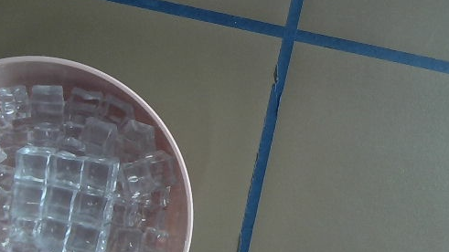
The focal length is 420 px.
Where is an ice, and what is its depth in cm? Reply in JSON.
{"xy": [13, 100], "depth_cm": 31.0}
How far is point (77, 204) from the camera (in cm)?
30.9
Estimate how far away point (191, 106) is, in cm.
36.5
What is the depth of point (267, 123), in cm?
36.7
